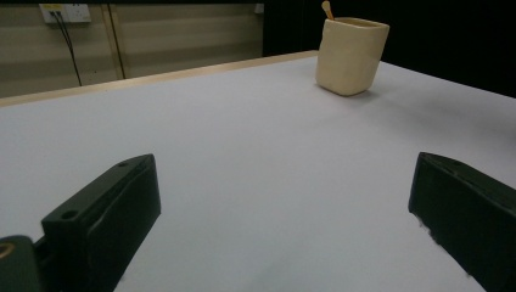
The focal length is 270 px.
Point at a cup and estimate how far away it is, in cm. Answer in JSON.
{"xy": [353, 35], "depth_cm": 38.9}
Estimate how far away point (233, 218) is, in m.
0.215
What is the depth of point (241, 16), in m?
1.711
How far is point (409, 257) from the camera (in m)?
0.194
